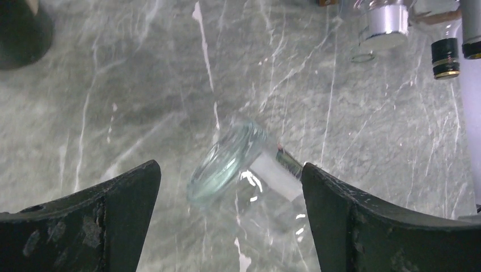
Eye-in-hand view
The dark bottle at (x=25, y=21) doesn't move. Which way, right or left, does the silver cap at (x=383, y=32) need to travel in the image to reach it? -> left
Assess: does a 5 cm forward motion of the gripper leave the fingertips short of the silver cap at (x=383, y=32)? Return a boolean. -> True
